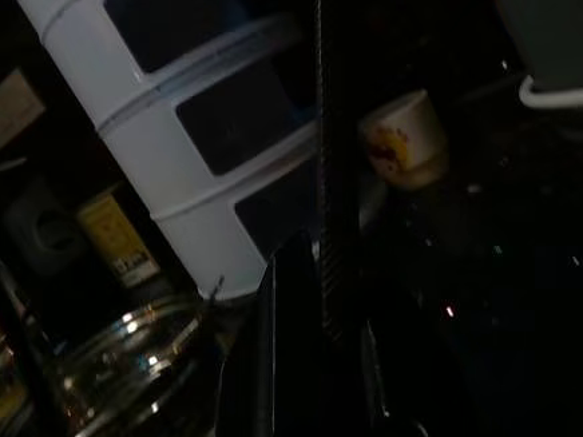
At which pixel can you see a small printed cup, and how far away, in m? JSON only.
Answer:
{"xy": [407, 136], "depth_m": 0.537}

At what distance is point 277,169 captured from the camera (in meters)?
0.49

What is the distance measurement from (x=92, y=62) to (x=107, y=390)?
10.94 inches

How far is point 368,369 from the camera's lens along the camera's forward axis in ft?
0.24

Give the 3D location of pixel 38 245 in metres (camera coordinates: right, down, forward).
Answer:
(-0.352, 0.036, 0.754)

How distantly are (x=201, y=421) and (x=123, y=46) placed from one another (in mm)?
308

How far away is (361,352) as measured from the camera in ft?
0.25

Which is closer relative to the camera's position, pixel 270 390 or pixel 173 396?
pixel 270 390

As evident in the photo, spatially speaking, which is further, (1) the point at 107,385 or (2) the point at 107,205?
(2) the point at 107,205

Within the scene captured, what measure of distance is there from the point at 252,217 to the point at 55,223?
413mm

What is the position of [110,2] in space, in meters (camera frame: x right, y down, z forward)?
(-0.154, -0.185, 0.446)

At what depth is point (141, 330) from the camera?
43.7cm

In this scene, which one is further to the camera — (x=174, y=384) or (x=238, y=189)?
(x=238, y=189)

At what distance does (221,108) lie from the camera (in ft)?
1.59

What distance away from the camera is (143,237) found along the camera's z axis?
823 mm

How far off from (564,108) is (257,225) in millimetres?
271

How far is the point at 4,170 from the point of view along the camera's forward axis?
0.75m

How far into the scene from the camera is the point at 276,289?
0.08 metres
